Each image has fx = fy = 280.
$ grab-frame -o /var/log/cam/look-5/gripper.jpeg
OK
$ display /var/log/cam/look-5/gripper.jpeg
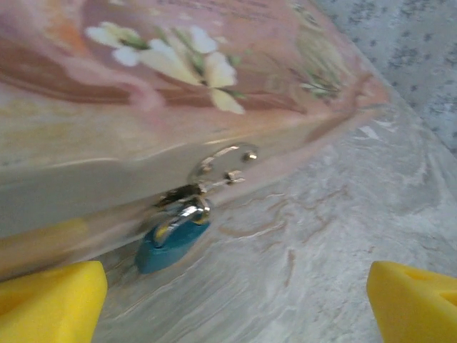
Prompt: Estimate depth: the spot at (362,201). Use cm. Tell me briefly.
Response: Somewhere near 24.8 cm.

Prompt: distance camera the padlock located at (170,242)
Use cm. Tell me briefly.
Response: 9.9 cm.

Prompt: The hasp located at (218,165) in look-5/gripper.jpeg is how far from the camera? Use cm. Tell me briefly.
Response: Around 8.3 cm.

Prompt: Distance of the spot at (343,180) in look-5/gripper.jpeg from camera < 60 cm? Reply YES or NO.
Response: YES

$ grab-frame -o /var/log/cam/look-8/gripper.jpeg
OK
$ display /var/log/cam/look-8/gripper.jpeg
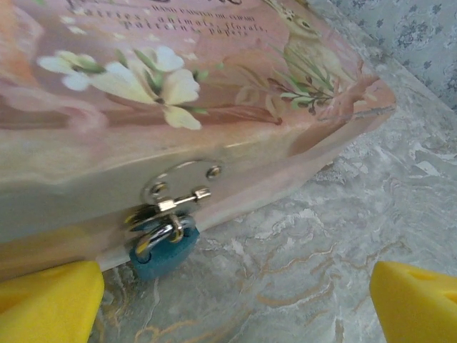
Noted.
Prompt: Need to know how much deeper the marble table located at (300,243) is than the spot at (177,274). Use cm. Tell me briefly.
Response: By about 4.0 cm.

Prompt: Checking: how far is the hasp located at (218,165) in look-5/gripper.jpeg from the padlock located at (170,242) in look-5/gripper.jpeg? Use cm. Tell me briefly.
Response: 3.6 cm

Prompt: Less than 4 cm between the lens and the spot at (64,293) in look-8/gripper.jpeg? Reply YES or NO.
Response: NO

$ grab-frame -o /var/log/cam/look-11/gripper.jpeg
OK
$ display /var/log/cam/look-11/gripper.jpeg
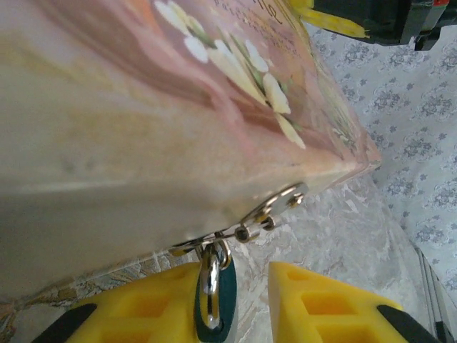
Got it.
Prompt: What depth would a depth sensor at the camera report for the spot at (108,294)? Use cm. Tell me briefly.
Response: Approximately 6.8 cm.

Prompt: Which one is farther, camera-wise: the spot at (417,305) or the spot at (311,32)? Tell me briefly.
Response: The spot at (311,32) is further.

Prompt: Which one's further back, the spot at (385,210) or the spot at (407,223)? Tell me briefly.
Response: I'd go with the spot at (407,223).

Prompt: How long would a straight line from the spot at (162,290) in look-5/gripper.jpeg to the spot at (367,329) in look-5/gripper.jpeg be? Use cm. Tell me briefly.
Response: Straight line: 13.5 cm.

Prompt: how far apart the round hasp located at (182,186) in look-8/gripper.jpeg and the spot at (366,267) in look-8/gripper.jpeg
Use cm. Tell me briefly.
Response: About 16.0 cm.

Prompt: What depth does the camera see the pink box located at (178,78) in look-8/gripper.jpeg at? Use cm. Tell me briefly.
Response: Roughly 7.7 cm.

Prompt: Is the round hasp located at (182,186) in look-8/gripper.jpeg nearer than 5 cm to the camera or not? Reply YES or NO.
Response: NO

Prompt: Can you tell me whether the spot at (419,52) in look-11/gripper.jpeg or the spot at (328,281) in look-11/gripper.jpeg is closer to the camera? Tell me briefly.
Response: The spot at (328,281) in look-11/gripper.jpeg is closer.

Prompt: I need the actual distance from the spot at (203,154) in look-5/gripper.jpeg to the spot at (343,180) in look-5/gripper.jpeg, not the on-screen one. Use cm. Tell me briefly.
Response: About 20.6 cm.

